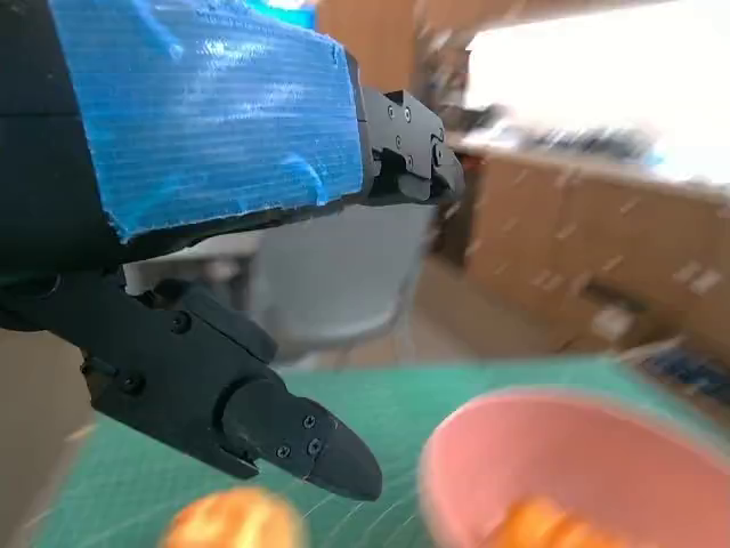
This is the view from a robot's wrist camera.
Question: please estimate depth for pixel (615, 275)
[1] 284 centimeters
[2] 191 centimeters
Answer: [2] 191 centimeters

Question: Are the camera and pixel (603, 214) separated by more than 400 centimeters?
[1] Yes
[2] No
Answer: [2] No

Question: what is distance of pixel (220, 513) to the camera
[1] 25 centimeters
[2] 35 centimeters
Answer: [1] 25 centimeters

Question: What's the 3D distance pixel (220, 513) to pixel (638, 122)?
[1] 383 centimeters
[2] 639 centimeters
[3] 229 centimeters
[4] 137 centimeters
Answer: [3] 229 centimeters

